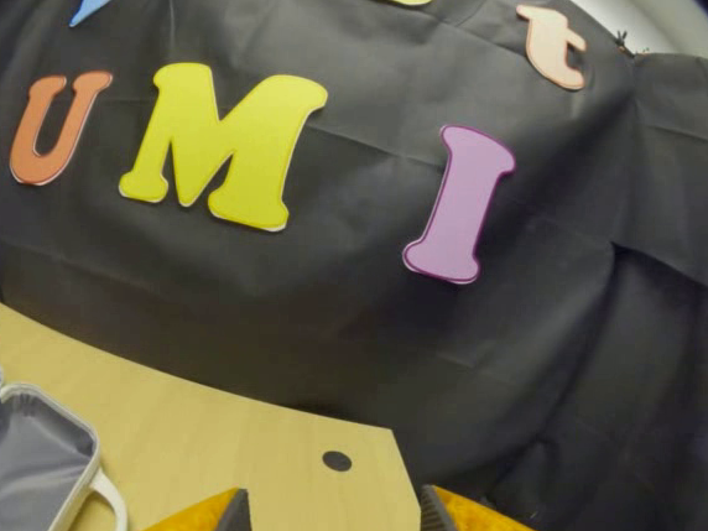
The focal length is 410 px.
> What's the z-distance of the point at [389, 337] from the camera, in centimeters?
76.0 cm
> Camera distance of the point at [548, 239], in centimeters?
76.8 cm
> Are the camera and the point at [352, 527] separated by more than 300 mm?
yes
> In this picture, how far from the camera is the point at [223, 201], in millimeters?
684 mm
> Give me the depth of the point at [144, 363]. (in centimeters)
72.9 cm
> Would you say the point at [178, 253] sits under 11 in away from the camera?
no
